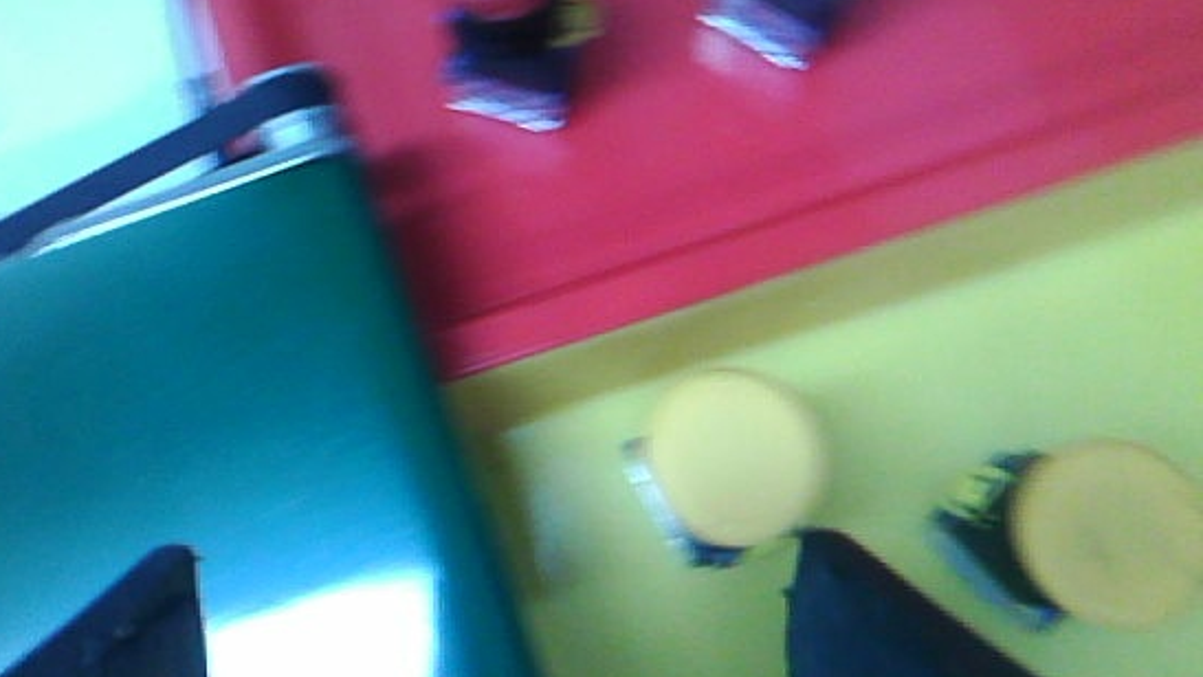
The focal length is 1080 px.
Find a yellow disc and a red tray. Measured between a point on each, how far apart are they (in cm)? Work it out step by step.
Yellow disc: pixel (1102, 515), depth ≈ 22.3 cm
Red tray: pixel (1019, 53), depth ≈ 32.8 cm
Gap in the image plane ≈ 12.5 cm
Depth gap = 32.8 - 22.3 = 10.5 cm
Total distance = √(gap in the image plane² + depth gap²) = √(12.5² + 10.5²) = 16.3 cm
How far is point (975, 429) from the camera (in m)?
0.303
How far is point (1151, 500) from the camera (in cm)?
22.3
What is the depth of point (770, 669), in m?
0.292
